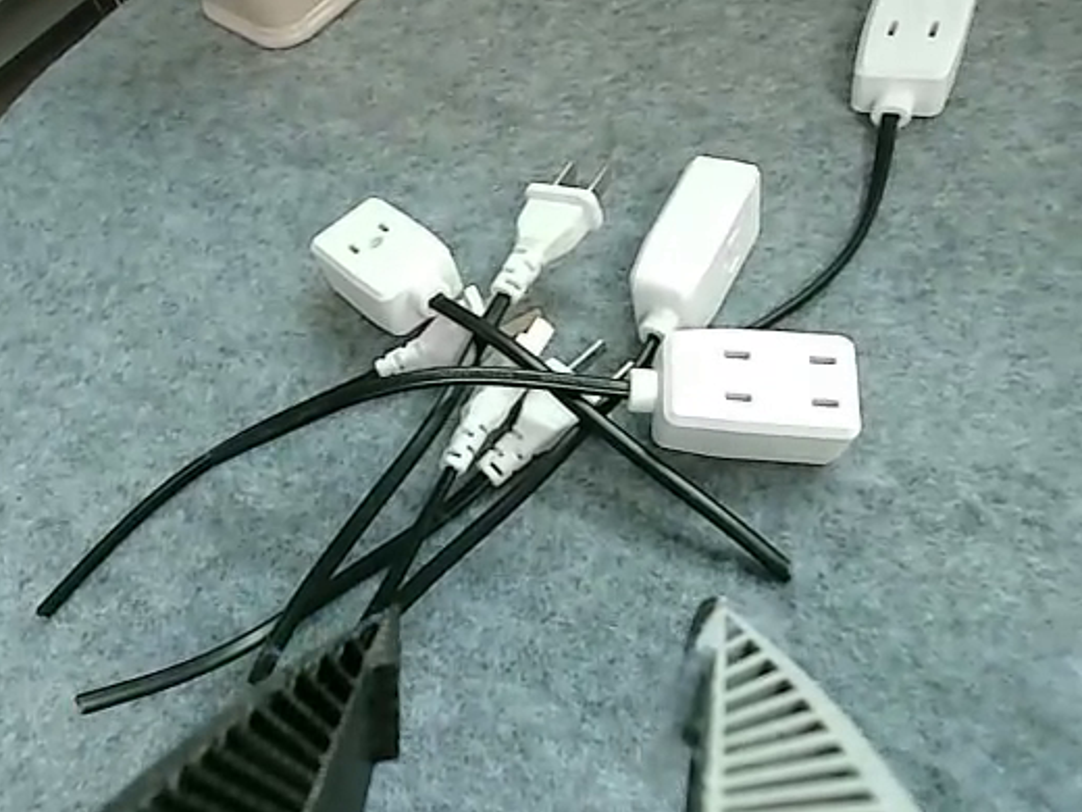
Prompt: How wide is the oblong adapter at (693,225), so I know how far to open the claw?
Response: 30 mm

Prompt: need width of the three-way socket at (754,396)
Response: 36 mm

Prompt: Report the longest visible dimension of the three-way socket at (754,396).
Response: 57 mm

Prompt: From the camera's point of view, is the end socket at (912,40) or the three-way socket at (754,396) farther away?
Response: the end socket

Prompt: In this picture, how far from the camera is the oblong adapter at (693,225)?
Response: 284 mm

